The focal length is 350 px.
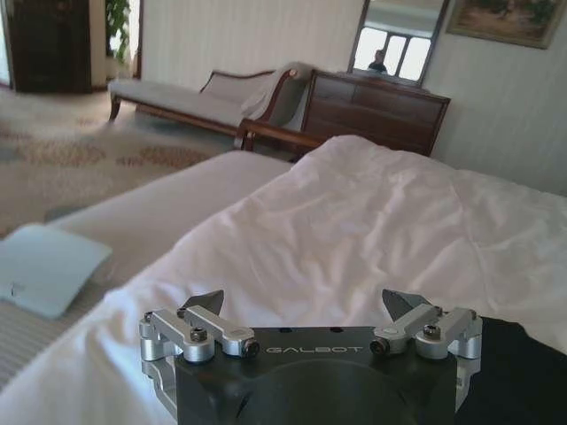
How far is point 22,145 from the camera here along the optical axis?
2360 mm

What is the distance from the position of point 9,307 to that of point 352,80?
2837 mm

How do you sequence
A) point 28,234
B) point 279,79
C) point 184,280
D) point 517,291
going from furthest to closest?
point 279,79
point 28,234
point 517,291
point 184,280

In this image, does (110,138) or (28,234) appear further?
(110,138)

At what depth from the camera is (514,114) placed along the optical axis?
118.67 inches

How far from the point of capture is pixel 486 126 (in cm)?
310.5

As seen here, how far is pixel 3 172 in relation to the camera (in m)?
1.960

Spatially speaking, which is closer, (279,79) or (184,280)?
(184,280)

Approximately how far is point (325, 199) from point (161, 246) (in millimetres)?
393

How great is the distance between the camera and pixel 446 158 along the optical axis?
3.293m

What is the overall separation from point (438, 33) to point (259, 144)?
6.121 feet

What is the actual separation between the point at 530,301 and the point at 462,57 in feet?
10.072

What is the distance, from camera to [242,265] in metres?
0.456

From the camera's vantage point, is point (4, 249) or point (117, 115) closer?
point (4, 249)

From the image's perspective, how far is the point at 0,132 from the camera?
2.498 m

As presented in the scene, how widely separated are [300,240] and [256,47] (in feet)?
11.051

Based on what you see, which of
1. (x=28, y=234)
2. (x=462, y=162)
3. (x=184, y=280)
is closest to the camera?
(x=184, y=280)

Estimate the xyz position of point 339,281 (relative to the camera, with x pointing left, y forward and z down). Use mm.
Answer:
(-78, 505, 92)

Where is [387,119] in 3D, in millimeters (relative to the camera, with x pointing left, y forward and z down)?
(-850, 2903, -812)

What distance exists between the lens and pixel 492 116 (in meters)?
3.067

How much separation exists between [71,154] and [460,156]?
3.230 meters

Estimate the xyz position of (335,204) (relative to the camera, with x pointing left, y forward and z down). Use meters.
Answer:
(-0.110, 0.769, -0.029)

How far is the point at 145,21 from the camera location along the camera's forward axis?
3.682 meters
